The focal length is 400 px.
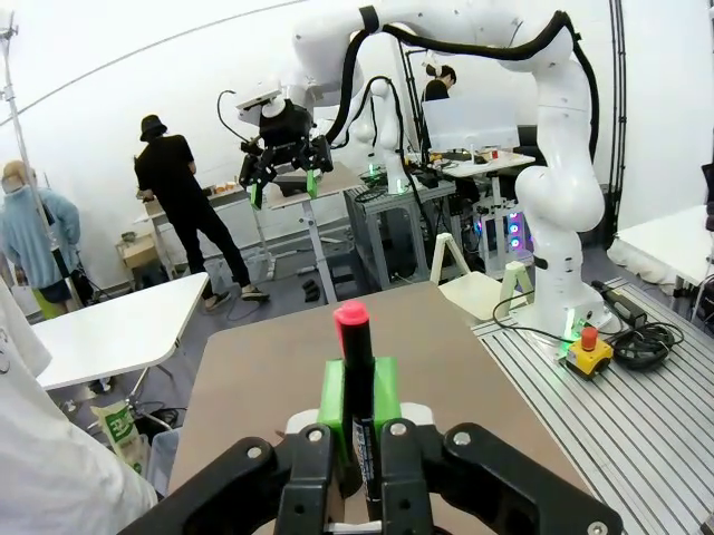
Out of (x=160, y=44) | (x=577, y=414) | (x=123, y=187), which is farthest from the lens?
(x=123, y=187)

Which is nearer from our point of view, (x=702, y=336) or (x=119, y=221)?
(x=702, y=336)

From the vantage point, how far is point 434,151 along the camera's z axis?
2735 mm

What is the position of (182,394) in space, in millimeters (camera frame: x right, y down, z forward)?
(-1149, 761, 2377)

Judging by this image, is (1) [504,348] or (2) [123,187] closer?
(1) [504,348]

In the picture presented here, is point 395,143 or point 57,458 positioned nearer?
point 57,458

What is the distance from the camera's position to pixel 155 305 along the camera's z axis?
50.49 inches

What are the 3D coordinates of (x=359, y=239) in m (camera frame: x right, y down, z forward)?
(0.001, -0.278, 2.980)

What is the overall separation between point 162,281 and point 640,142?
434.9cm

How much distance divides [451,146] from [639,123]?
142.6cm

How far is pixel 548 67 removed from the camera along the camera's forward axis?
64.4 centimetres

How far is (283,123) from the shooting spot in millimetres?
602

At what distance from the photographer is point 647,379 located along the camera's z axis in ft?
2.309

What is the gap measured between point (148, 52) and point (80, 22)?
3.433 ft

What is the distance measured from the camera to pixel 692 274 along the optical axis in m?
0.833

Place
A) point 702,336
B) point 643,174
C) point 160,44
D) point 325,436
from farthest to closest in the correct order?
point 160,44 > point 643,174 > point 702,336 > point 325,436

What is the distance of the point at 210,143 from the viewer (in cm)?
390.0

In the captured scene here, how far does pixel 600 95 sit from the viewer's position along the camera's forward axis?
103.04 inches

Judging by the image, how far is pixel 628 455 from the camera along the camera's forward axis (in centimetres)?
56.4

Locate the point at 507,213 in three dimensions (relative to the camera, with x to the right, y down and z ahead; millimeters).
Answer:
(1040, -447, 2707)

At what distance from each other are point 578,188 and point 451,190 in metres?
1.798

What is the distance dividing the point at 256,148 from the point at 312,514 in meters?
0.659

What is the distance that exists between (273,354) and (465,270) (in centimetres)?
87.0
